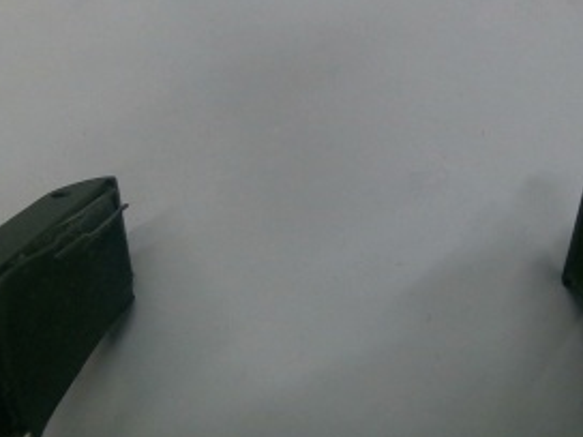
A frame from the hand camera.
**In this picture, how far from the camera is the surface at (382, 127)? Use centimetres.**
The surface at (382, 127) sits about 13.3 centimetres away.

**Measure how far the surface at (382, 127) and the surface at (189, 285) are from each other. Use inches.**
My estimate is 2.7 inches.

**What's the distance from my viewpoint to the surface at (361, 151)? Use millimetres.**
132 millimetres.

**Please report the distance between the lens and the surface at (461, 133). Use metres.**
Close to 0.131 metres.

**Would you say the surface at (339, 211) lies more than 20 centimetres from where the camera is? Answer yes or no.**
no

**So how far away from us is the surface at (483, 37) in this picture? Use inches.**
Somewhere near 5.5 inches.

